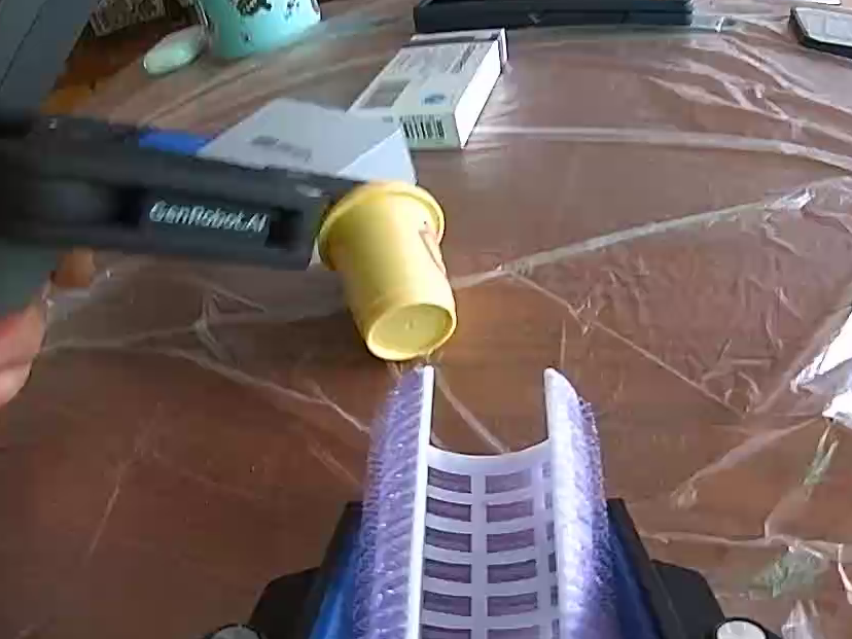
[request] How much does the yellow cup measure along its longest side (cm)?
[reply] 4.8
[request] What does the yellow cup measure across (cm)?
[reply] 2.8
